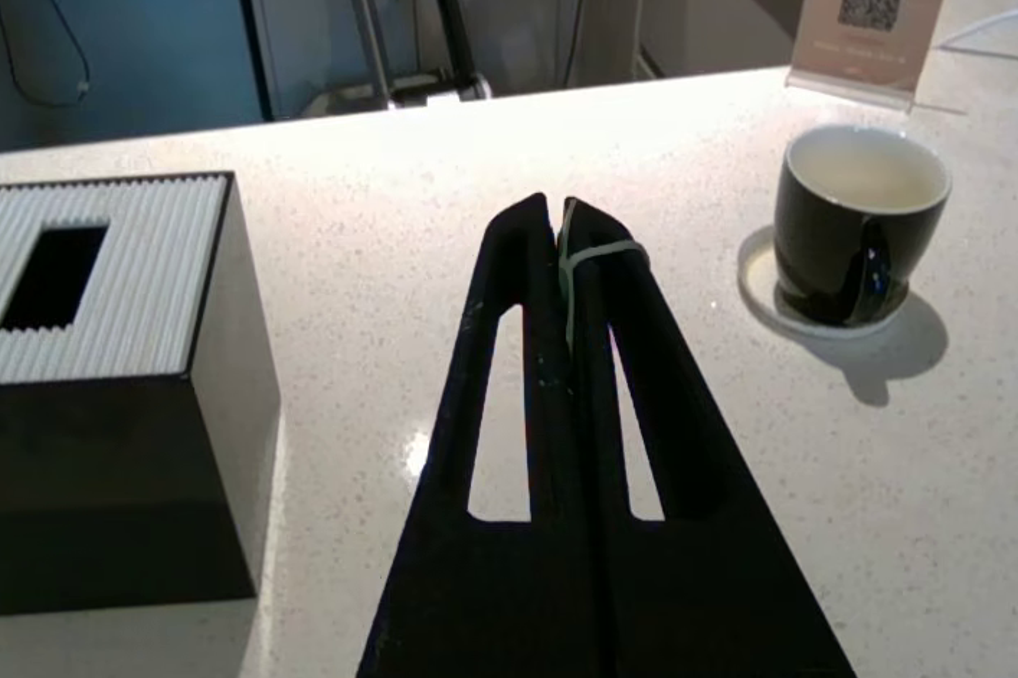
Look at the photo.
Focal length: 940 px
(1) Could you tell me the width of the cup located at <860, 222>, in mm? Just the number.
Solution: 82
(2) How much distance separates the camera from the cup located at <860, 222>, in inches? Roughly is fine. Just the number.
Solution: 20
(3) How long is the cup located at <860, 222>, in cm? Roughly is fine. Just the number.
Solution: 12
